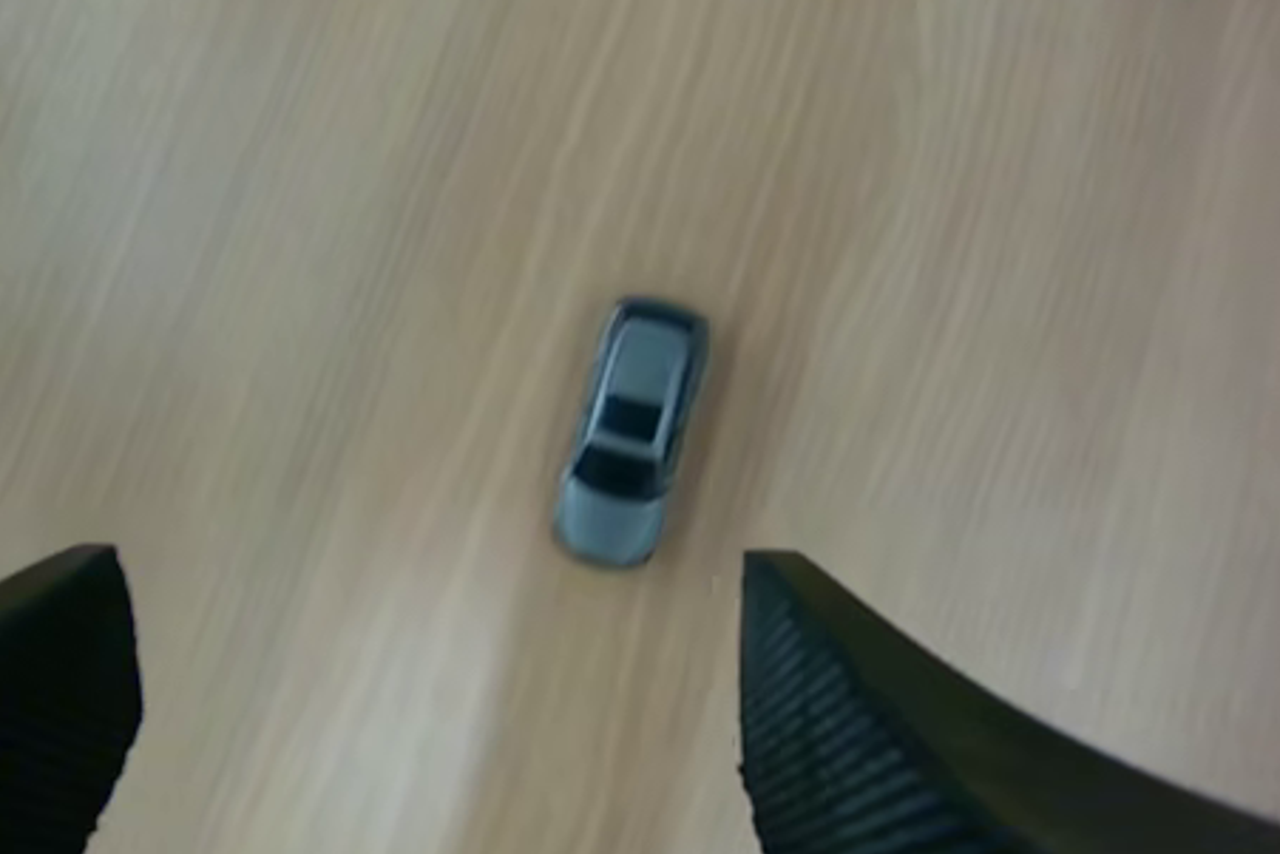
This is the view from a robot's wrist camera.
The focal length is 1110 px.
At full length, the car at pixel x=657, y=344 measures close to 6.6 centimeters.
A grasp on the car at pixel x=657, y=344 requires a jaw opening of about 2.5 centimeters.
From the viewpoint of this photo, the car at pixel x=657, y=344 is 27.0 centimeters away.
